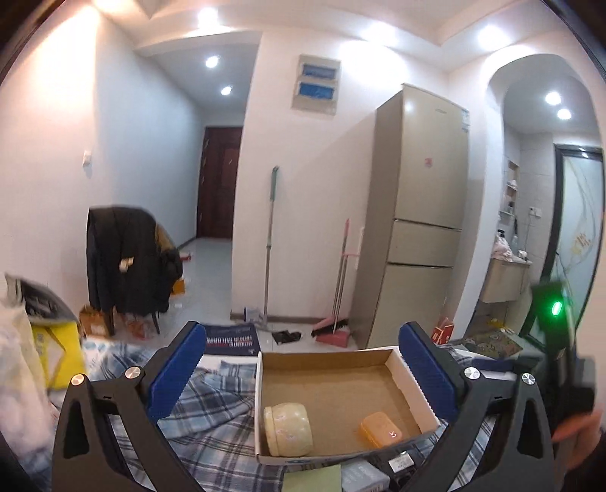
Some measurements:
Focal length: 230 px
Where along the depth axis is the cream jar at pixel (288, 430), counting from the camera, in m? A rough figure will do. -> It's about 0.19 m away.
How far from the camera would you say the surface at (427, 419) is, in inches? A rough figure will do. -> Maybe 9 in.
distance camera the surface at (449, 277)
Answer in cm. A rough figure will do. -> 133 cm or so.
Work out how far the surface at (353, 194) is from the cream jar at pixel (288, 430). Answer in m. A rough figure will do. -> They're about 1.61 m apart.
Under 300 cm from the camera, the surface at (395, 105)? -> yes
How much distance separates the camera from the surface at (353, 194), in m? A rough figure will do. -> I'd estimate 1.63 m.
